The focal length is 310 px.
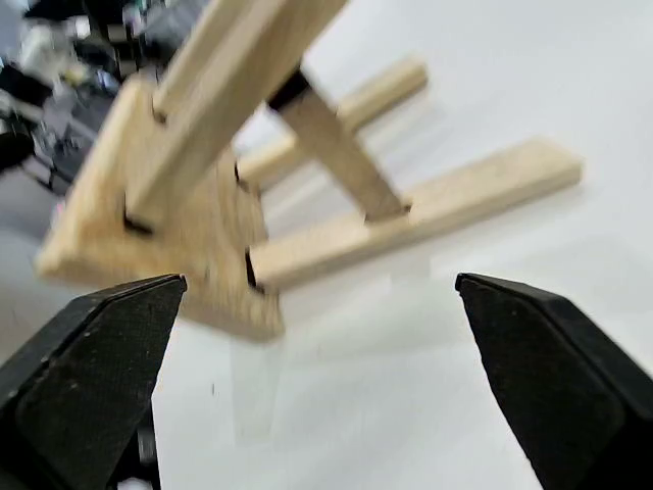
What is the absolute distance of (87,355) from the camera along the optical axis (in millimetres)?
60

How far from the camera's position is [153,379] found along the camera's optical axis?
83 millimetres

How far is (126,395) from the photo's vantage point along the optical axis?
70mm

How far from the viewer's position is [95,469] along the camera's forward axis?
61mm

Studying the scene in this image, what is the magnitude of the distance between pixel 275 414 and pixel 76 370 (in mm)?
165

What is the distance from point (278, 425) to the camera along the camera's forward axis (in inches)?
7.83

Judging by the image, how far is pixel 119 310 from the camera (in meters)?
0.070

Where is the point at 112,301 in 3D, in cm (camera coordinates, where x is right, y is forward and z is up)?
(-4.7, 7.0, -0.8)

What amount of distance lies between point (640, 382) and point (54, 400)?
10.0 centimetres

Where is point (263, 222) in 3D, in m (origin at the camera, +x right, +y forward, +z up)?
(-0.059, 0.308, 0.042)

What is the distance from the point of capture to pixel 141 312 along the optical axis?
0.255 feet

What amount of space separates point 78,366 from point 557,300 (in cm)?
9.8

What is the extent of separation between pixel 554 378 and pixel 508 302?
2.0cm

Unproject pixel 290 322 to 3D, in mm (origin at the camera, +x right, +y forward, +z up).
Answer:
(-25, 232, -43)

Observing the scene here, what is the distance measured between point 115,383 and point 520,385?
0.089 m

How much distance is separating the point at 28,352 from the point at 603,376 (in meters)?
0.101

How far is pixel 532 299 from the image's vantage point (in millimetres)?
68

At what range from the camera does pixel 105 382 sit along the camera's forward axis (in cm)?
6.4
